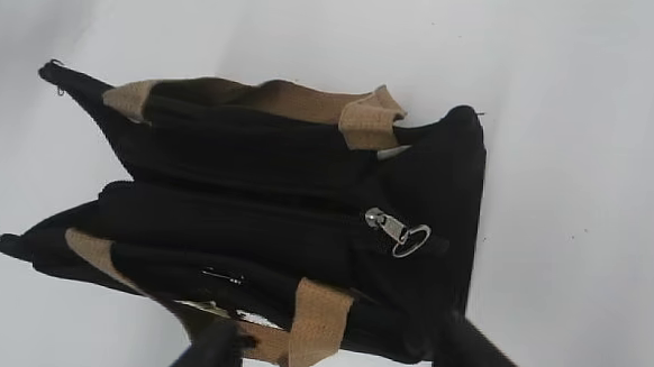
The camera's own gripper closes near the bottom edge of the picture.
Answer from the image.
Q1. Estimate the left/right move needed to align the gripper with the bag @ (273, 240). Give it in cm.
A1. left: 2.7 centimeters

Q2. Forward gap along the tool axis between gripper tips and the bag @ (273, 240)? Give it in cm.
A2. 13.6 centimeters

